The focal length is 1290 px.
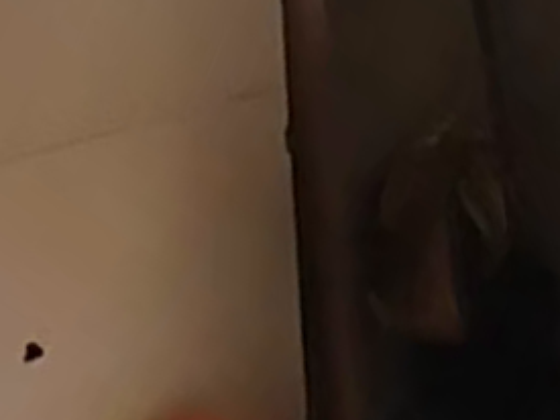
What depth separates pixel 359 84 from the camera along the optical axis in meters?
1.35

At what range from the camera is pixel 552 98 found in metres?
1.46

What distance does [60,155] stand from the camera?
4.151 ft

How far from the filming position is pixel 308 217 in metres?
1.39

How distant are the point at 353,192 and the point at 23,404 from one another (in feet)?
1.50

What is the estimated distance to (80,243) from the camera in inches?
54.08

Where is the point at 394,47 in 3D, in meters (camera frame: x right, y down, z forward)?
(0.119, -0.169, 1.354)

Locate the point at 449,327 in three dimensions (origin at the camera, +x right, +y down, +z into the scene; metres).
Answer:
(0.196, 0.137, 1.498)

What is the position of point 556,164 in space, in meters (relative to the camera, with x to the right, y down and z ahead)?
(0.321, -0.055, 1.483)

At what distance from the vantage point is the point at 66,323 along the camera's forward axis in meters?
1.46

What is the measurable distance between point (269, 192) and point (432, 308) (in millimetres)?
342

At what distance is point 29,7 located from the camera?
3.605 ft

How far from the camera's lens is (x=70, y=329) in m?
1.47

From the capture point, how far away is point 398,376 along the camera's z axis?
5.012 ft
